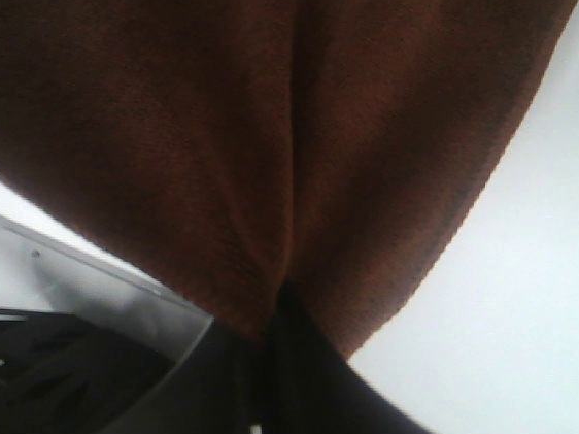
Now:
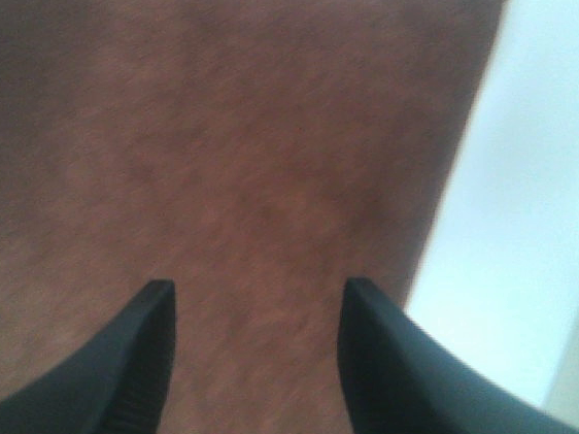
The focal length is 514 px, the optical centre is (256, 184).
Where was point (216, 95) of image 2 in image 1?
out of view
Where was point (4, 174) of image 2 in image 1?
out of view
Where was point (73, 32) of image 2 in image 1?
out of view
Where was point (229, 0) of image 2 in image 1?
out of view
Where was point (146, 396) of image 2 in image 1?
on the gripper
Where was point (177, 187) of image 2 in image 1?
out of view
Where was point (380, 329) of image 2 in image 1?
on the gripper
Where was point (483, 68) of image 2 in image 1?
out of view
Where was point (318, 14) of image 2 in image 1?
out of view
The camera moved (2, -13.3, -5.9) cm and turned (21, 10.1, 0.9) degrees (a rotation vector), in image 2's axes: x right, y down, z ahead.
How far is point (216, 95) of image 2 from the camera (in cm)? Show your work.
In image 1: out of view, so can't triangulate
Estimated depth ≈ 28.6 cm
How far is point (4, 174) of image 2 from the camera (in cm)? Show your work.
In image 1: out of view, so can't triangulate
Estimated depth ≈ 30.2 cm
